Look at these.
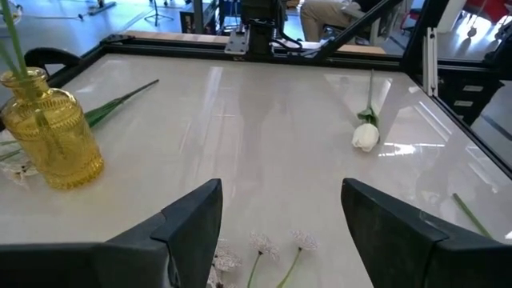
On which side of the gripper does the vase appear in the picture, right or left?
Left.

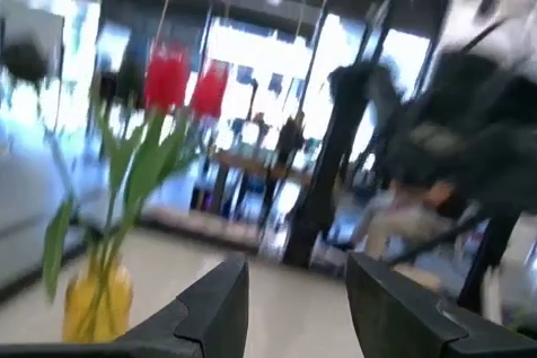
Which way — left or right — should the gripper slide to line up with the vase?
Left.

